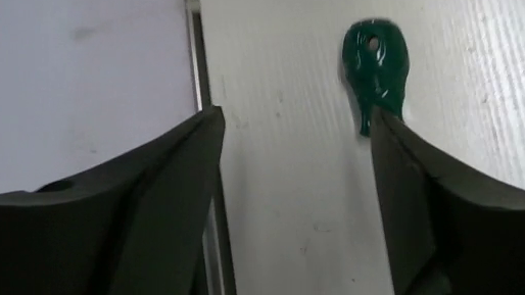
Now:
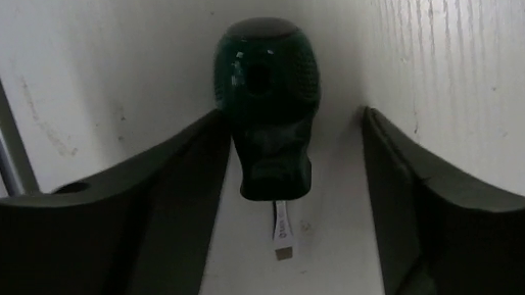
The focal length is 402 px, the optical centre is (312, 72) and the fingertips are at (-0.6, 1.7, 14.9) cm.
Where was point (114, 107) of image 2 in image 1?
[276, 94]
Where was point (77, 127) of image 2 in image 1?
[250, 108]
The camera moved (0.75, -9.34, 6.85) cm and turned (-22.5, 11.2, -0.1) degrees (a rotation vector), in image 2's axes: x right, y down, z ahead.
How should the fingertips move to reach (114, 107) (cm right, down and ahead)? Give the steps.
Match in image 1: (276, 94)
Lens distortion: small
Without the rotation = (276, 94) rotated by (22.5, -11.2, 0.1) degrees = (189, -72)
Disparity in y = -72 - 107 = -179 px
Pixels from centre = -72 - 72 = -144 px
Depth = (focal length × move down - pixels from centre × move ahead) / disparity = (402 × (-9.34) - (-144) × 6.85) / (-179) = (-3754.68 - (-986.4)) / (-179) = -2768.28 / (-179) = 15.5 cm
Right of the camera = (x - centre x) × depth / focal length = (114 - 312) × 15.5 / 402 = -7.6 cm
Down from the camera = (y - centre y) × depth / focal length = (107 - 72) × 15.5 / 402 = 1.3 cm
From the fingertips = (right, down, depth) - fingertips = (-7.6, 1.3, 15.5) - (-0.6, 1.7, 14.9) = (-7.0, -0.4, 0.6) cm
Is that point where the fingertips would close? no
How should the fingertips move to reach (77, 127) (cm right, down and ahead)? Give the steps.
Match in image 1: (250, 108)
Lens distortion: small
Without the rotation = (250, 108) rotated by (22.5, -11.2, 0.1) degrees = (160, -57)
Disparity in y = -57 - 127 = -184 px
Pixels from centre = -57 - 72 = -129 px
Depth = (focal length × move down - pixels from centre × move ahead) / disparity = (402 × (-9.34) - (-129) × 6.85) / (-184) = (-3754.68 - (-883.65)) / (-184) = -2871.03 / (-184) = 15.6 cm
Right of the camera ≈ -9.3 cm
Down from the camera ≈ 2.1 cm
From the fingertips = (right, down, depth) - fingertips = (-9.3, 2.1, 15.6) - (-0.6, 1.7, 14.9) = (-8.7, 0.4, 0.7) cm
Is that point where the fingertips would close? no
